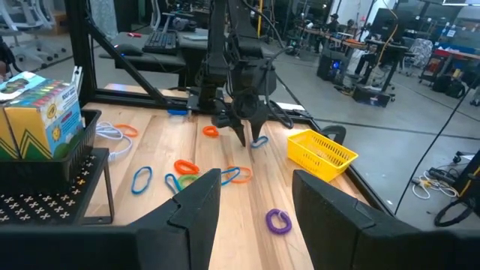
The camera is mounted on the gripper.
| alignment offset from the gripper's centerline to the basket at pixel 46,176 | 0.191 meters left, 0.059 meters down. |
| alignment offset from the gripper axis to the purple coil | 0.061 meters right, 0.247 meters down. |
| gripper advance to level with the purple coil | 0.241 meters. |
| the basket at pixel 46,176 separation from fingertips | 0.224 meters. |
